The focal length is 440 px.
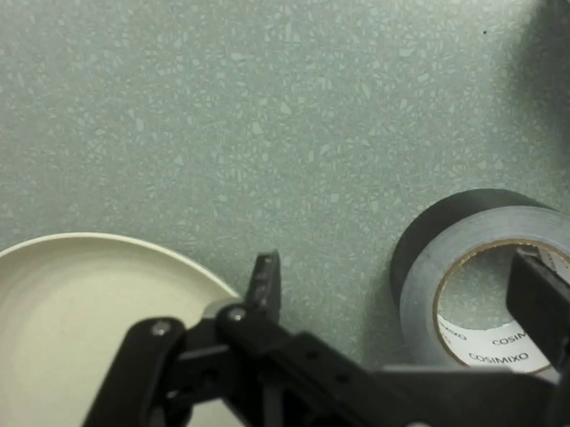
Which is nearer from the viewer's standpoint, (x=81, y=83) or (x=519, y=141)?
(x=519, y=141)

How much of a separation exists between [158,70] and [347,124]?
122 mm

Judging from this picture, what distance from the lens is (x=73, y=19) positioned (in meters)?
0.275

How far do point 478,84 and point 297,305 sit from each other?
18.2 cm

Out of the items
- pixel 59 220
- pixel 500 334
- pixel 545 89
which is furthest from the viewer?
pixel 59 220

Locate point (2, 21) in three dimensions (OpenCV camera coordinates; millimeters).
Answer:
(-175, -120, 281)

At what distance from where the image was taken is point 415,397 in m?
0.087

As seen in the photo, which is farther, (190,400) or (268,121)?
(268,121)

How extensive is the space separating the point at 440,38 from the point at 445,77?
0.023 metres

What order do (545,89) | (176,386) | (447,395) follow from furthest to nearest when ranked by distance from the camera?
1. (545,89)
2. (176,386)
3. (447,395)

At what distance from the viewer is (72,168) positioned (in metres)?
0.299

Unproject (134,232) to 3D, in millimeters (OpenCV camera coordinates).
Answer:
(-102, 13, 304)

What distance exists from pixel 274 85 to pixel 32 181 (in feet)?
0.581

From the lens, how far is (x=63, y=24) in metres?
0.277

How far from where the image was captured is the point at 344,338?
0.302 m

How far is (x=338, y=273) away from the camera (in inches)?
11.47

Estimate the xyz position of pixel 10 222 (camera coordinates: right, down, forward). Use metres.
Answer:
(-0.190, 0.006, 0.315)

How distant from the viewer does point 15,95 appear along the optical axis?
29.2 centimetres

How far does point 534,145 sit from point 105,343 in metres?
0.316

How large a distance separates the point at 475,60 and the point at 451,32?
0.022 metres

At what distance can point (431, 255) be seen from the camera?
223 mm

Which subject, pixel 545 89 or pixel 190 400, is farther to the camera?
pixel 545 89

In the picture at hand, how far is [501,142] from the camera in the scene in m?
0.258
